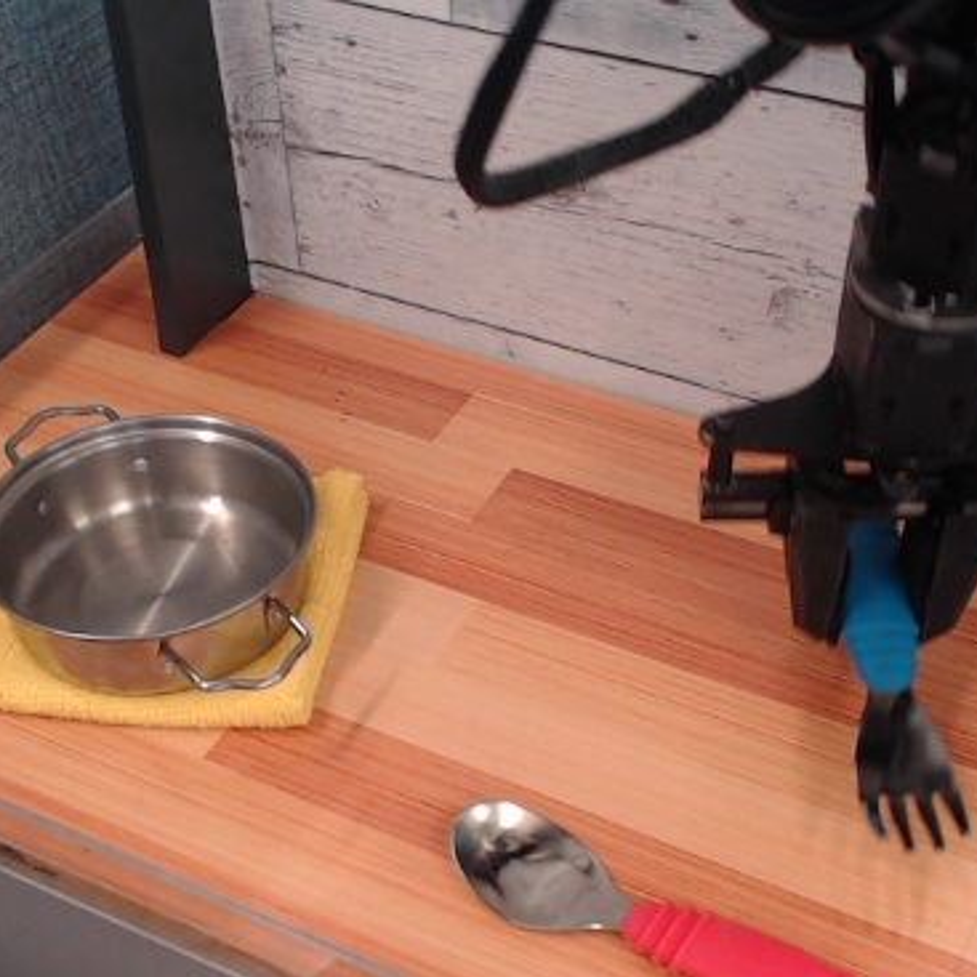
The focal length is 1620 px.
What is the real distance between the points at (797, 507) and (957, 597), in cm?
5.4
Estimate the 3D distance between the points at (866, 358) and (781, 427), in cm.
2.9
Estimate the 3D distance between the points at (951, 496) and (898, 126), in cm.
9.7
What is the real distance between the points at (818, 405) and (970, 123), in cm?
8.2
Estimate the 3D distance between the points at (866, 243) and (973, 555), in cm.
8.8
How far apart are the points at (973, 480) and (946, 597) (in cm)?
3.5
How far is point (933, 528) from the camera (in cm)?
44.2
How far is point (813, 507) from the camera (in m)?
0.413
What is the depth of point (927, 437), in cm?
40.0
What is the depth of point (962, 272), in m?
0.362
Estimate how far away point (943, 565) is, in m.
0.427
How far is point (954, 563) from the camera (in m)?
0.425
